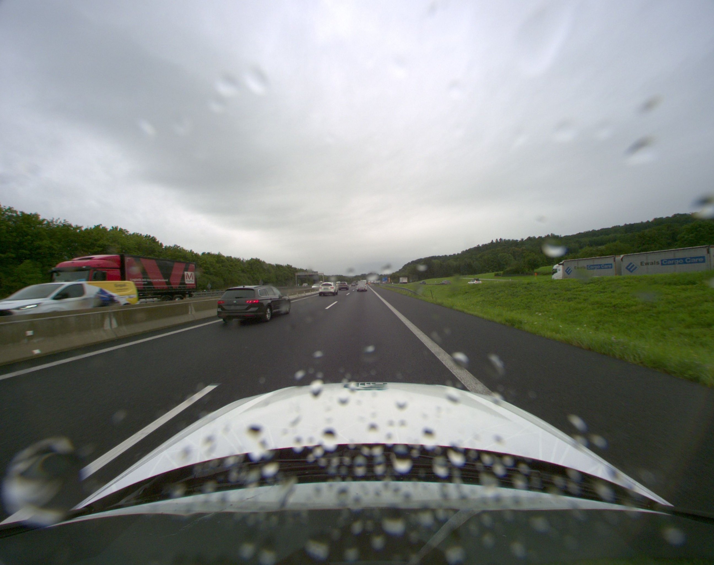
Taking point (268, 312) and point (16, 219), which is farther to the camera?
point (16, 219)

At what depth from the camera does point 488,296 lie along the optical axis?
2005 cm

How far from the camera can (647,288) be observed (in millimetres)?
11049

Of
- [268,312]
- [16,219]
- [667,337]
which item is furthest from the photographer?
[16,219]

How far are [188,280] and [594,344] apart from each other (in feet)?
89.5

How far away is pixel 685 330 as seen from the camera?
7137 mm

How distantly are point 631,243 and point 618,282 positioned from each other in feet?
260

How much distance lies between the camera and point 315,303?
2001 cm

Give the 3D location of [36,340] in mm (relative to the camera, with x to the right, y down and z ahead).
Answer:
(-7173, 1292, 5883)

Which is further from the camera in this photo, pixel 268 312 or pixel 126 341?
pixel 268 312

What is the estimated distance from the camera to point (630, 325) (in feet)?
28.1

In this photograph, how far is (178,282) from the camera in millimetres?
22397

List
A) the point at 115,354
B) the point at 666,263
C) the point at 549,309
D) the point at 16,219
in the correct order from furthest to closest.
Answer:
the point at 16,219 → the point at 666,263 → the point at 549,309 → the point at 115,354

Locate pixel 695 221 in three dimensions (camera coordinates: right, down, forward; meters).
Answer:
(74.65, -13.03, 59.83)

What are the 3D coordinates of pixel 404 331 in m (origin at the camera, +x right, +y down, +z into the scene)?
(1.31, 1.54, 8.25)

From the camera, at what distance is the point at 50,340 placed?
6.18 m

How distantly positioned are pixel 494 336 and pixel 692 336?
16.0ft

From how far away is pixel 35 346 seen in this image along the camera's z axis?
19.2 ft

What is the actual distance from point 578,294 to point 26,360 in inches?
762

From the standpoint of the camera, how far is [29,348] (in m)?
5.71

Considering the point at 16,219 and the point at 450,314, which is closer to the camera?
the point at 450,314

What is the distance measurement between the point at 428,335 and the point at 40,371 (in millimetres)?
8251

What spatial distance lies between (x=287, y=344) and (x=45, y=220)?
60.8m
